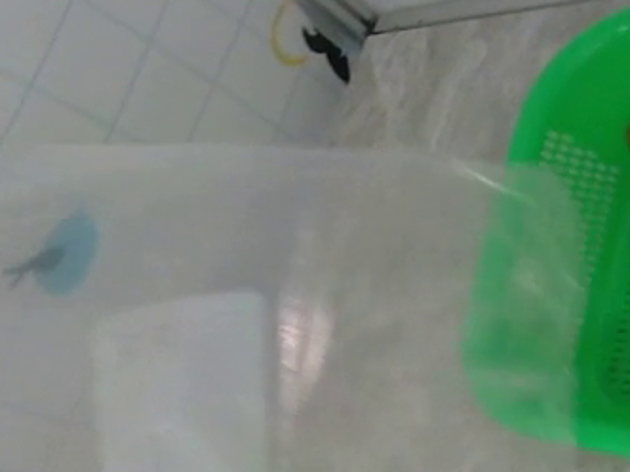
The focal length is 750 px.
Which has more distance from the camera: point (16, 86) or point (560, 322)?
Point (16, 86)
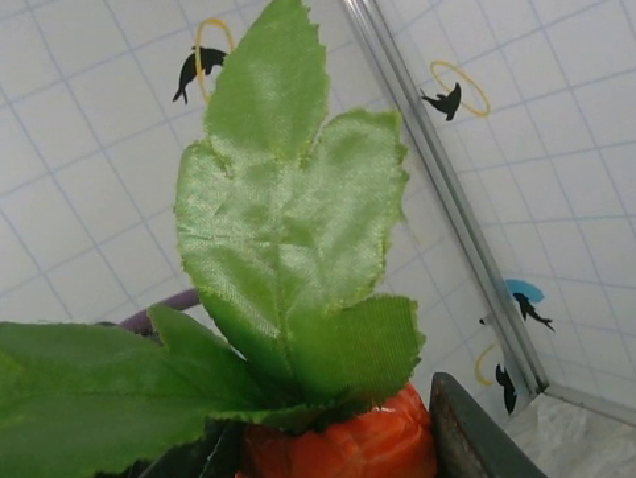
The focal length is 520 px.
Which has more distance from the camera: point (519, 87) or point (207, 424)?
Point (519, 87)
